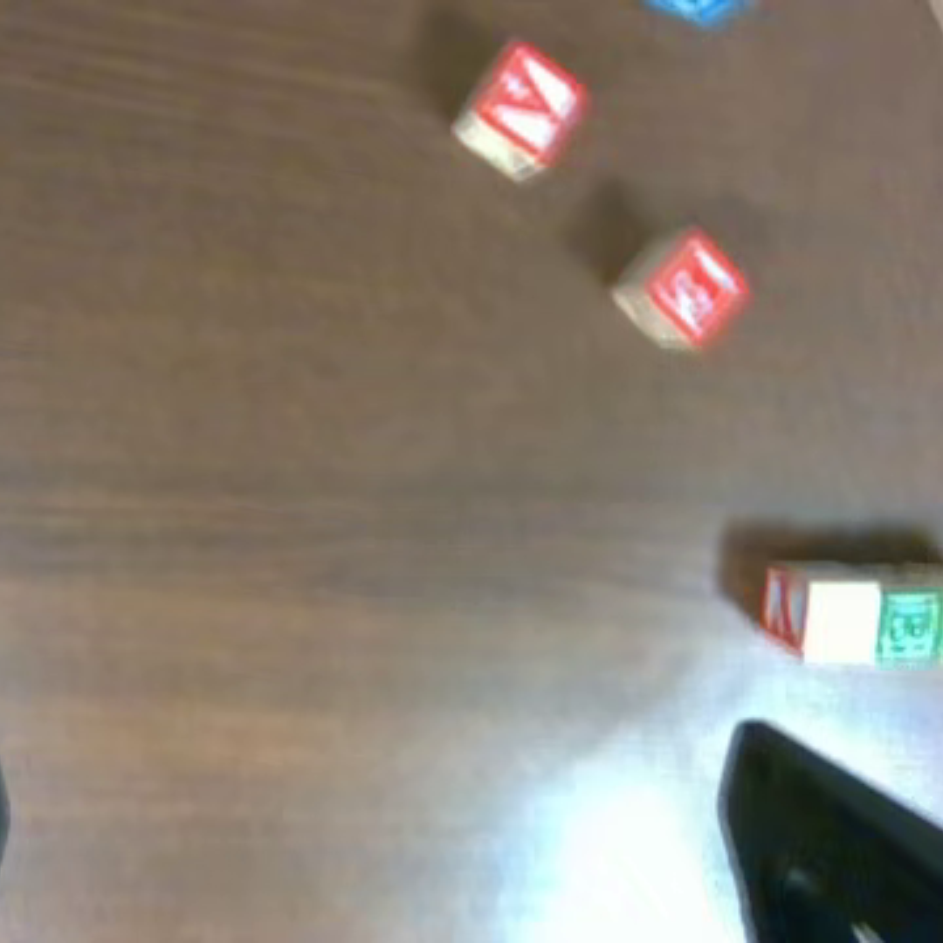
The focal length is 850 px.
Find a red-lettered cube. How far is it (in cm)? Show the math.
Position in the image: (519, 116)
Edge pixels: (479, 83), (563, 142)
Span in pixels = sqrt((563 - 479)**2 + (142 - 83)**2) = 103 px
Physical span ~ 3.5 cm
Depth = focal length * physical span / span in pixels = 850 * 3.5 / 103 = 28.9 cm
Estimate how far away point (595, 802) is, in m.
0.37
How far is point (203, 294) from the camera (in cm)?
31.3
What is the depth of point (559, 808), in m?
0.37
